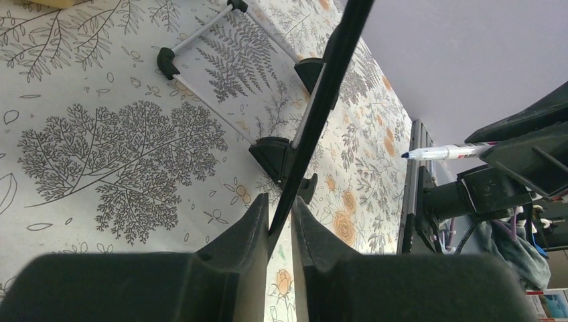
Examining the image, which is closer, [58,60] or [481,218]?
[58,60]

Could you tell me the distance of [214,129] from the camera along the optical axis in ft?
0.769

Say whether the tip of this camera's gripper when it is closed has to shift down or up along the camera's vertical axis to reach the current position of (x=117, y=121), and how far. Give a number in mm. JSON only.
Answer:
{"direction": "up", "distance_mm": 46}

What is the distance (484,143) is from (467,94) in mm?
611

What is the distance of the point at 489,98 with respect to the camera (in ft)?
2.263

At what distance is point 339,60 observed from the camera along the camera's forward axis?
72 mm

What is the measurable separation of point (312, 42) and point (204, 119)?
0.281m

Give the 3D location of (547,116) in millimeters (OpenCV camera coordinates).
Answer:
(184, -33, 200)

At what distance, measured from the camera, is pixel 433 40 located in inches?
26.20

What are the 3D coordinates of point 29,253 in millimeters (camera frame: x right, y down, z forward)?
(-115, 40, 128)

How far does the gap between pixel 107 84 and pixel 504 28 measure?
75.8cm

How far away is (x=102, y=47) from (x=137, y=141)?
0.068m

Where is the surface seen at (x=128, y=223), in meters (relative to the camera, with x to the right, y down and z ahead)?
(-0.089, 0.034, 0.163)

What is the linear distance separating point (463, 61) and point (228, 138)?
2.184 feet

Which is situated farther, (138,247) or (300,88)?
(300,88)

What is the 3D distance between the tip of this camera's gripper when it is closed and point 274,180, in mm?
110

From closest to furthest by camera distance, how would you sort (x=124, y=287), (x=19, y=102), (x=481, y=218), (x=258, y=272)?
(x=124, y=287) < (x=258, y=272) < (x=19, y=102) < (x=481, y=218)

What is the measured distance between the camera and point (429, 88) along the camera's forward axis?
0.725 metres

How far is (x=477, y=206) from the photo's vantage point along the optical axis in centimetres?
47.1

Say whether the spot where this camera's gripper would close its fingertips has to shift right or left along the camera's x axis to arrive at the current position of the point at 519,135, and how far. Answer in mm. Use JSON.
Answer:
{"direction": "right", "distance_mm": 171}

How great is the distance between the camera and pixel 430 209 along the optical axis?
52.4cm

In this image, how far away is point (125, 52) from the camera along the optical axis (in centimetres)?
20.0

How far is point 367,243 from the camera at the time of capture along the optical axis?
1.139 feet

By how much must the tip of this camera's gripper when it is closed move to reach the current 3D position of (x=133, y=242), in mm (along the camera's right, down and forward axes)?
(-83, 25, 12)

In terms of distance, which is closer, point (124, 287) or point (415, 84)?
point (124, 287)

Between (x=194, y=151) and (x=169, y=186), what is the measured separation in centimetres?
3.4

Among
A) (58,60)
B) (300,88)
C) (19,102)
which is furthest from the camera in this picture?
(300,88)
